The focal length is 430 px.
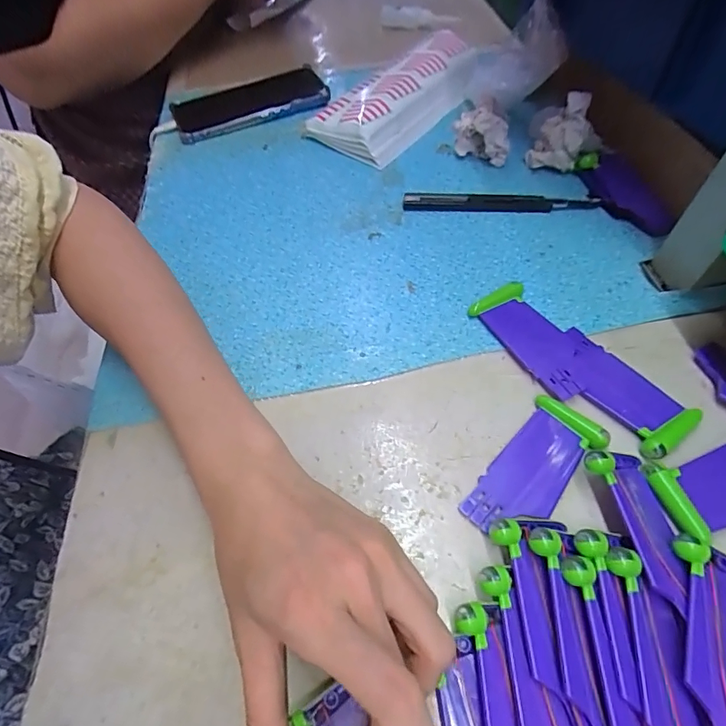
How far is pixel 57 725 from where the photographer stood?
0.633ft

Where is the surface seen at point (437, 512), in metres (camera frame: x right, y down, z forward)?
(0.041, 0.082, 0.237)

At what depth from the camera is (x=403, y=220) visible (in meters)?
0.367

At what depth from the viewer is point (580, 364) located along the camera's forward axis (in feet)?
0.902

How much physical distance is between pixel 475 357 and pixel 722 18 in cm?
24.9

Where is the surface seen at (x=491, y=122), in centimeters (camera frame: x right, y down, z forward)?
(11.1, -20.8, 37.3)

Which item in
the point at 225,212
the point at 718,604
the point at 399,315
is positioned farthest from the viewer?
the point at 225,212

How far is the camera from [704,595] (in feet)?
0.642

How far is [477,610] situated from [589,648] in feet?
0.158

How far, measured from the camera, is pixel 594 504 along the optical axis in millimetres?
235

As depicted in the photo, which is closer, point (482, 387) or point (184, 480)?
point (184, 480)

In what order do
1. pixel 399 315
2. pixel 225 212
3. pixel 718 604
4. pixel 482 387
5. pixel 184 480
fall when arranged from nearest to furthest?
1. pixel 718 604
2. pixel 184 480
3. pixel 482 387
4. pixel 399 315
5. pixel 225 212

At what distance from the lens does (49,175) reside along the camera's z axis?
0.255 m

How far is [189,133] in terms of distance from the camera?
43.9cm

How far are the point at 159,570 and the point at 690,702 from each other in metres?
0.251

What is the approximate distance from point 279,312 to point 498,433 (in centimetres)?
17.5

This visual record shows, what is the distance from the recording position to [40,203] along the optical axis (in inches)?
9.75

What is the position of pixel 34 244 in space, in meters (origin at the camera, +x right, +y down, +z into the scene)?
(-0.187, -0.067, 0.245)

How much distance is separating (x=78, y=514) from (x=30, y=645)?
0.419 feet

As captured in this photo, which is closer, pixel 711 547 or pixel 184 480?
pixel 711 547

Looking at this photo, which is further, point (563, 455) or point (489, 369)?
point (489, 369)

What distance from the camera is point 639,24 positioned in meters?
0.310

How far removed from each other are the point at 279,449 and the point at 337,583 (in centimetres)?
8.2
